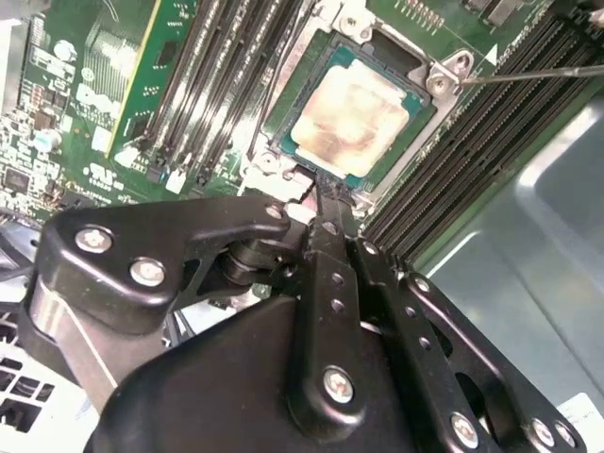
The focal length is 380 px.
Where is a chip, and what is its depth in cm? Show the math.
Pixel: (353, 117)
Edges: (321, 166), (381, 76)
Apparent size = √((381 − 321)² + (166 − 76)²) = 108 px
True size ≈ 4.8 cm
Depth = focal length × true size / apparent size = 380 × 4.8 / 108 = 16.9 cm
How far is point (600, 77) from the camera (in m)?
0.163
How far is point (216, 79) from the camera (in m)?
0.163
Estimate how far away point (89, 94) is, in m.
0.168
